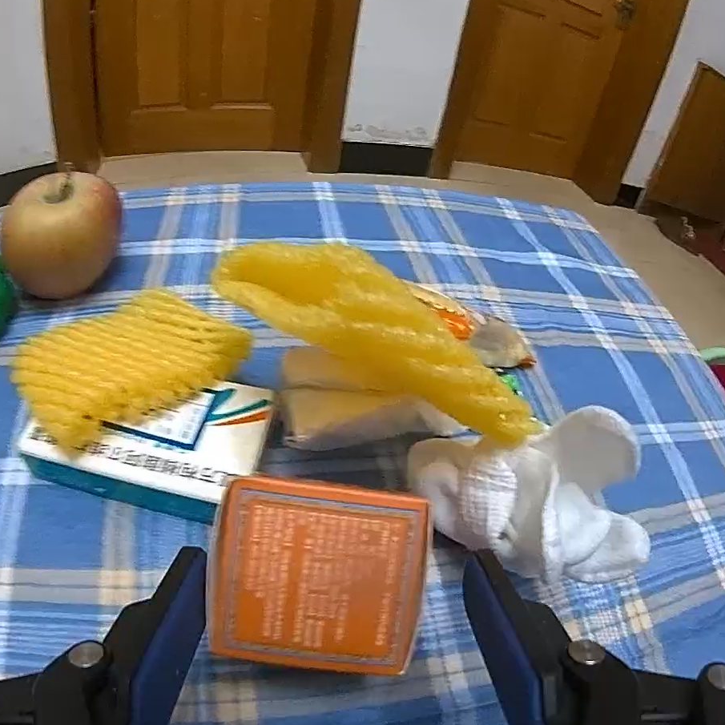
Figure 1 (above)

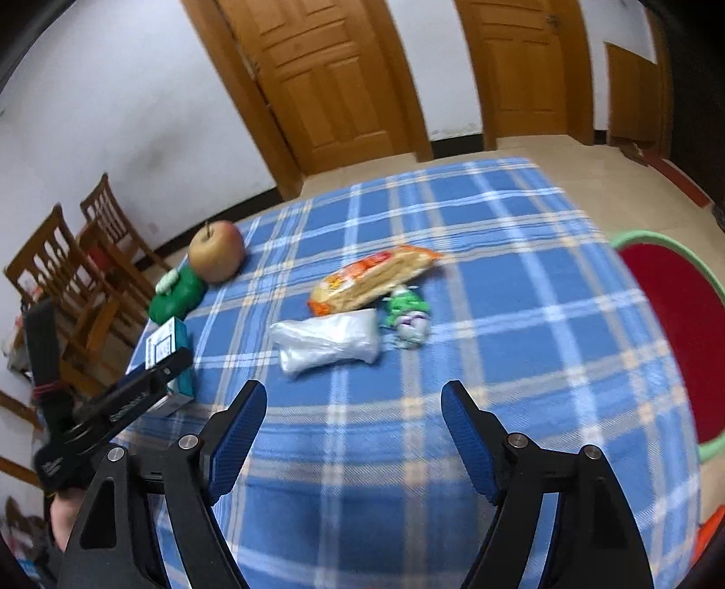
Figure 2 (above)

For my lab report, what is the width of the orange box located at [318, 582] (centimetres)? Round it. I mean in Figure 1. Approximately 5 cm
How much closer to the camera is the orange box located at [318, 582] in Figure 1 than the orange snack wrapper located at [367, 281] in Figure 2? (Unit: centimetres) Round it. 8 cm
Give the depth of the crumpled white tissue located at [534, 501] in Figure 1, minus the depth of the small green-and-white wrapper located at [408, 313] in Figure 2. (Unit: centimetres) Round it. -5 cm
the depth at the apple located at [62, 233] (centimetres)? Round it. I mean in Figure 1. Approximately 19 cm
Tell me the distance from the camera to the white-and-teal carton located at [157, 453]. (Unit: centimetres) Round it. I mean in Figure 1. Approximately 16 cm
